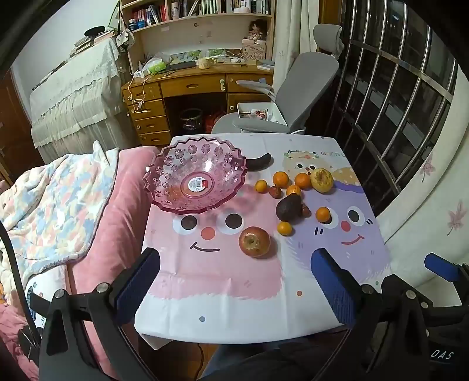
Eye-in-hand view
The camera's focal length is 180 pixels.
Tell me the x, y and z of the dark avocado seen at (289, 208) as seen from the camera, in cm, with x forward, y right, z up.
(40.7, 12.9, -2.2)
Give me the signed offset of the red apple from the camera along each of the axes x forward, y right, z up, in cm.
(36.2, 4.3, -8.4)
